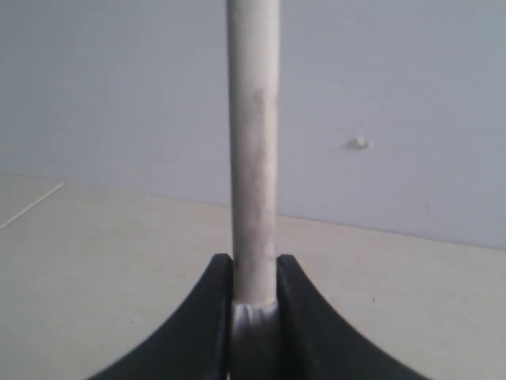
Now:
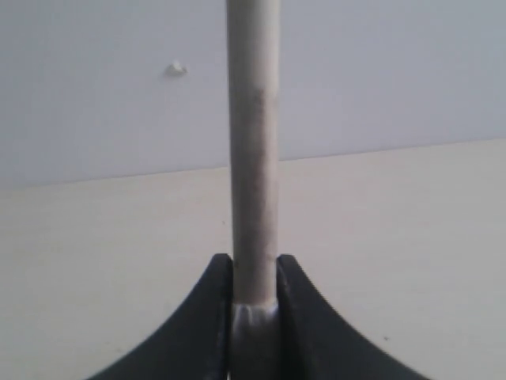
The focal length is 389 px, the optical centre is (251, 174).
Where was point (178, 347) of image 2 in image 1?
on the gripper
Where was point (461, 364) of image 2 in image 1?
out of view
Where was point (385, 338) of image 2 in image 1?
out of view
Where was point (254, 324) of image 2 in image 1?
moved
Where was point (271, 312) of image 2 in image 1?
moved
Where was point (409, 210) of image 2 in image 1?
out of view
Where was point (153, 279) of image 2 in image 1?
hidden
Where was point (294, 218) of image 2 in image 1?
[448, 312]
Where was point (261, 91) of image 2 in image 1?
moved
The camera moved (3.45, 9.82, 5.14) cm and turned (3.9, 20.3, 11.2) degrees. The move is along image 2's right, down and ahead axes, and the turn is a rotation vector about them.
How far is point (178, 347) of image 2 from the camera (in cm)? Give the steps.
Same point in image 1: it moves with the camera, so can't triangulate
Depth ≈ 7.0 cm
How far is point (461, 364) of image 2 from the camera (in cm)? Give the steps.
Same point in image 1: out of view, so can't triangulate
Depth ≈ 24.5 cm
